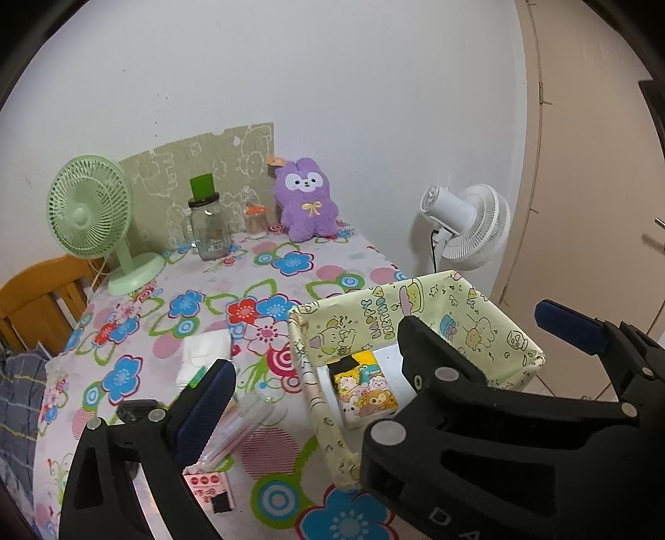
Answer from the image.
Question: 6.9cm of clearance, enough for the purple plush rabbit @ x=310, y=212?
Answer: no

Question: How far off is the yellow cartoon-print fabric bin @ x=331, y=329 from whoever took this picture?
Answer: 24.9cm

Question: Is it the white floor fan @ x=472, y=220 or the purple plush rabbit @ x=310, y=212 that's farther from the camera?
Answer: the white floor fan

